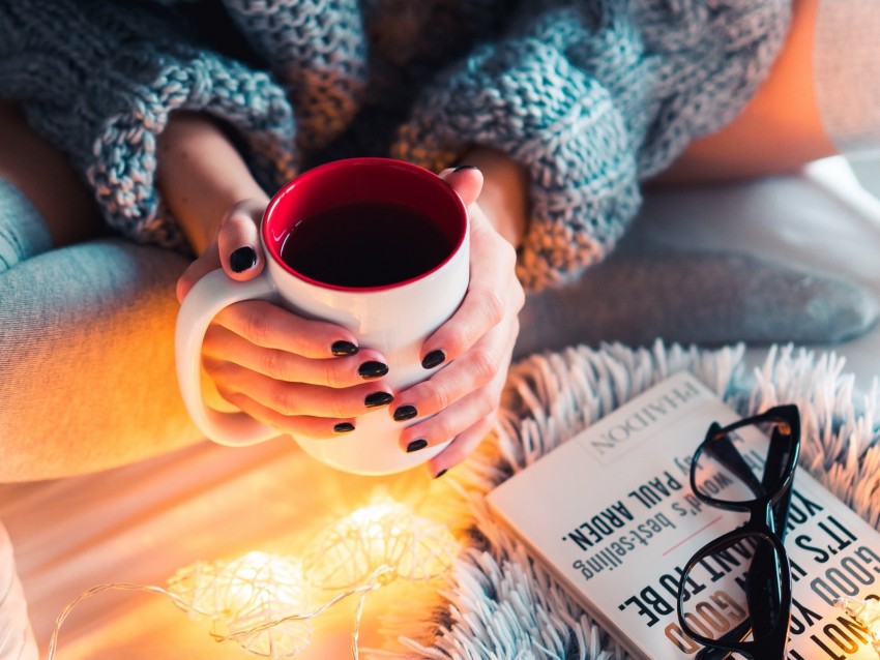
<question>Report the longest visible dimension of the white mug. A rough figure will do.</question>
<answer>approximately 13 cm</answer>
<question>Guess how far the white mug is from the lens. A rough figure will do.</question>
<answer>approximately 47 cm</answer>
